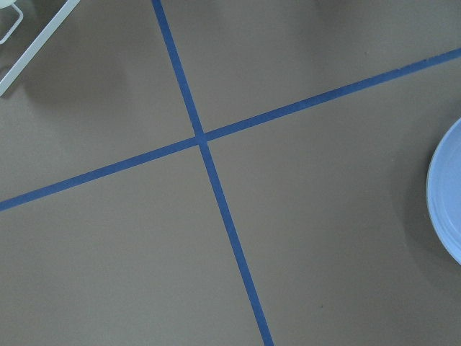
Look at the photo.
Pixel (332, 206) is 0 cm above the tabletop.
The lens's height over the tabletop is 38 cm.
